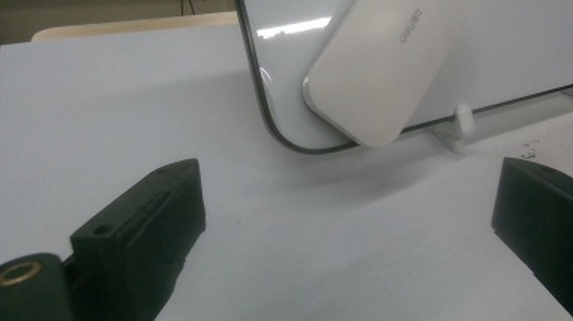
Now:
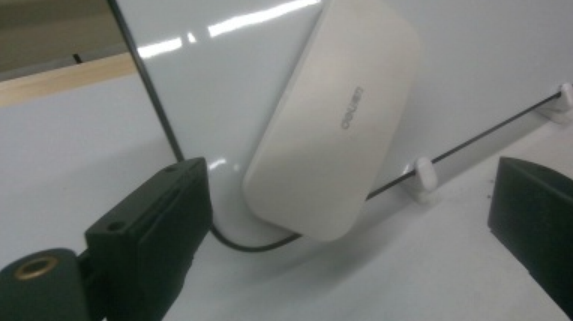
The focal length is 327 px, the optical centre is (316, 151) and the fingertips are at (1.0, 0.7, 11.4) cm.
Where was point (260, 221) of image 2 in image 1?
[313, 119]
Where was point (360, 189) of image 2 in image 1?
[408, 103]
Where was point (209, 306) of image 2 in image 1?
[252, 201]
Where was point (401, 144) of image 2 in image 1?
[444, 88]
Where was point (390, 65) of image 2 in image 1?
[446, 2]
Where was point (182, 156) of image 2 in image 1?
[257, 61]
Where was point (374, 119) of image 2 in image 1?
[428, 41]
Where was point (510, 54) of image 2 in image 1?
[556, 28]
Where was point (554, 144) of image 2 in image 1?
out of view
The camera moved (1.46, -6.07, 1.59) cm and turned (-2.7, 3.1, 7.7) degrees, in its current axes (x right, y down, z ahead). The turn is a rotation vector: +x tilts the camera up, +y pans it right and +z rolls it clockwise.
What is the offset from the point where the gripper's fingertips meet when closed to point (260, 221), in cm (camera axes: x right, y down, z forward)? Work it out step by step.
Same point in image 1: (313, 119)
Lens distortion: small
Without the rotation = (313, 119) rotated by (2.7, -3.1, -7.7) degrees = (290, 105)
Shift in y = 105 - 221 = -116 px
Pixels from centre = 105 - 151 = -46 px
Depth = (focal length * move down - pixels from centre * move ahead) / shift = (327 * (-6.07) - (-46) * 1.59) / (-116) = (-1984.89 - (-73.14)) / (-116) = -1911.75 / (-116) = 16.5 cm
Right of the camera = (x - centre x) * depth / focal length = (260 - 316) * 16.5 / 327 = -2.8 cm
Down from the camera = (y - centre y) * depth / focal length = (221 - 151) * 16.5 / 327 = 3.5 cm
From the fingertips = (right, down, depth) - fingertips = (-2.8, 3.5, 16.5) - (1.0, 0.7, 11.4) = (-3.8, 2.8, 5.1) cm
If I closed now, would that point be between the fingertips? no
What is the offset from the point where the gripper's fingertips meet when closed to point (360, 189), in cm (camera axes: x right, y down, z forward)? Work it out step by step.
Same point in image 1: (408, 103)
Lens distortion: small
Without the rotation = (408, 103) rotated by (2.7, -3.1, -7.7) degrees = (382, 77)
Shift in y = 77 - 189 = -112 px
Pixels from centre = 77 - 151 = -74 px
Depth = (focal length * move down - pixels from centre * move ahead) / shift = (327 * (-6.07) - (-74) * 1.59) / (-112) = (-1984.89 - (-117.66)) / (-112) = -1867.23 / (-112) = 16.7 cm
Right of the camera = (x - centre x) * depth / focal length = (360 - 316) * 16.7 / 327 = 2.2 cm
Down from the camera = (y - centre y) * depth / focal length = (189 - 151) * 16.7 / 327 = 1.9 cm
From the fingertips = (right, down, depth) - fingertips = (2.2, 1.9, 16.7) - (1.0, 0.7, 11.4) = (1.2, 1.2, 5.3) cm
If I closed now, would that point be between the fingertips? no
